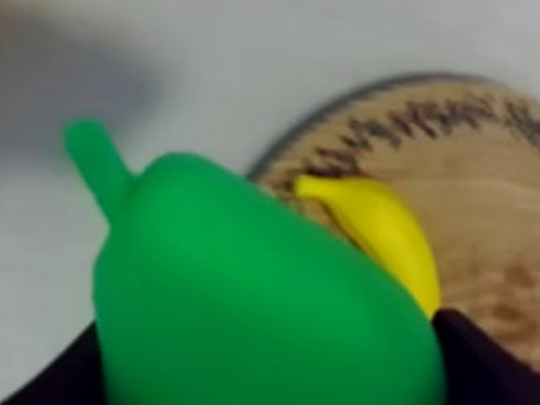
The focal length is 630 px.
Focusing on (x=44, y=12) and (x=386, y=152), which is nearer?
(x=44, y=12)

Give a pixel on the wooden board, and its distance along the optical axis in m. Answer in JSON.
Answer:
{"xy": [518, 234], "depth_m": 0.404}

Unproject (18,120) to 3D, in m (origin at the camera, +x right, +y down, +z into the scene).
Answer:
(-0.138, -0.046, 0.322)

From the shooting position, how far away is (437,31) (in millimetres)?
371

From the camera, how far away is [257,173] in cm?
35.9

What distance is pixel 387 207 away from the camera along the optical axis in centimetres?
34.3

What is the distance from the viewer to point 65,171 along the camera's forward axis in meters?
0.333

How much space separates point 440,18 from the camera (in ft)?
1.214

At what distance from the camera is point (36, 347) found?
0.341 metres

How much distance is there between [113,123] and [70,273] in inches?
3.48

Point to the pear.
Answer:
(252, 331)

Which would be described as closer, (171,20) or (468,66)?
(171,20)

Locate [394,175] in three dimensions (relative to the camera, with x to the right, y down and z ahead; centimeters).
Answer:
(7.4, -1.7, 36.9)

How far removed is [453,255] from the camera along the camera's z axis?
0.394 m

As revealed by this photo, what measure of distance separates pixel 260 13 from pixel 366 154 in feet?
0.333

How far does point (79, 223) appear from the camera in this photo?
0.339 meters

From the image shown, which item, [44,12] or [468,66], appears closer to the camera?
[44,12]

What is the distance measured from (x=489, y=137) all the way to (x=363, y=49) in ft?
0.324

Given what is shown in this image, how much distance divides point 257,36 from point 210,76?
0.035 m
